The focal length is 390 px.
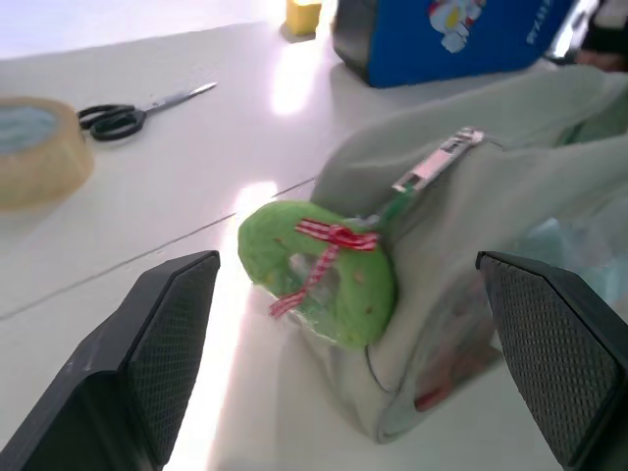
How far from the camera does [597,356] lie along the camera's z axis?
0.204 ft

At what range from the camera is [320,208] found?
16.2cm

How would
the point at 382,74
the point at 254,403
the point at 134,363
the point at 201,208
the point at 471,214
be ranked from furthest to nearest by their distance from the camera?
the point at 382,74
the point at 201,208
the point at 254,403
the point at 471,214
the point at 134,363

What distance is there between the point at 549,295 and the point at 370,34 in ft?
1.566

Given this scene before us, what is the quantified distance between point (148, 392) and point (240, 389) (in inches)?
6.96

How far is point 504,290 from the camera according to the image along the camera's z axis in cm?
9.1

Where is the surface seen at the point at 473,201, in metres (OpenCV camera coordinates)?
(0.056, -0.012, 0.137)

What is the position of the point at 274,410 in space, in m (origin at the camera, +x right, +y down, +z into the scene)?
(-0.023, 0.099, 0.220)

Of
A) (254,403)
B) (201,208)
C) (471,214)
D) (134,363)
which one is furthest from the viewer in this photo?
(201,208)

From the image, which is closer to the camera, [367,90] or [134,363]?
[134,363]

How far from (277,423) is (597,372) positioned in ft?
0.608

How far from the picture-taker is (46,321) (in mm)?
242

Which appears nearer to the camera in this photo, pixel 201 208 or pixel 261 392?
pixel 261 392

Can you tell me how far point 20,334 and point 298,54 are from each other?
1.652 feet

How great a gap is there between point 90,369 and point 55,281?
252 millimetres

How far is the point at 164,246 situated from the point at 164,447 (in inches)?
9.87

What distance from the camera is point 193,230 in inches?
12.44

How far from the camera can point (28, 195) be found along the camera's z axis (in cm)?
30.7

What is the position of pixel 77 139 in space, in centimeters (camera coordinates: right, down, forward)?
(-20.2, -8.3, 32.9)

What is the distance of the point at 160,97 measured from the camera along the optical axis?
17.79 inches

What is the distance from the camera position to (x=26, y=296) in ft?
0.827

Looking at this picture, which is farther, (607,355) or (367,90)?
(367,90)

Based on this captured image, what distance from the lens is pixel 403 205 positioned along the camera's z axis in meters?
0.147
